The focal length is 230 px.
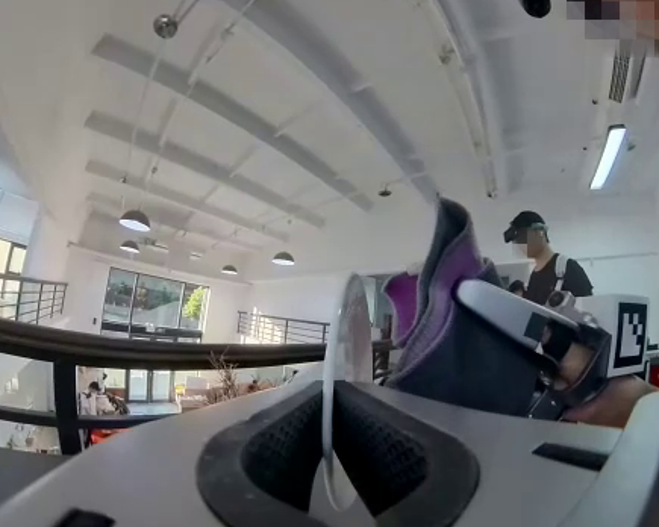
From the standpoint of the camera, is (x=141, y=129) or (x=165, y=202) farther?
(x=165, y=202)

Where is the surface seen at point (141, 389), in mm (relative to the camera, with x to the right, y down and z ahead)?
(-6066, 4066, 5576)

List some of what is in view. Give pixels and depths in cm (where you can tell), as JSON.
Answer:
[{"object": "cloth", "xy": [446, 324], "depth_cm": 16.7}, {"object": "plate", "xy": [334, 371]}]

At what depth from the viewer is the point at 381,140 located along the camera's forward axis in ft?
9.80

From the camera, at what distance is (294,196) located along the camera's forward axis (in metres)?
5.20

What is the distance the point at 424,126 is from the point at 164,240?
726.0cm

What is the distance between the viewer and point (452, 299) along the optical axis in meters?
0.17

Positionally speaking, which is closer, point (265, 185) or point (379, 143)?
point (379, 143)

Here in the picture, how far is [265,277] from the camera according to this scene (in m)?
7.26

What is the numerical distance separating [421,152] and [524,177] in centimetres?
189.1

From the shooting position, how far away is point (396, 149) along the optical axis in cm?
323.8

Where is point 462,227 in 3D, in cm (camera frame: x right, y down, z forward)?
(11.1, -3.0, 17.5)

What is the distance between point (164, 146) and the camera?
133.40 inches

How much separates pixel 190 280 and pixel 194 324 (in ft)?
4.80

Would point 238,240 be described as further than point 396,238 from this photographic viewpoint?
Yes

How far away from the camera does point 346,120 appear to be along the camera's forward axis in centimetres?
297.4

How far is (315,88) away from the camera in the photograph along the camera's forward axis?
2.41 metres

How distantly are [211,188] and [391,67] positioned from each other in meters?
4.38
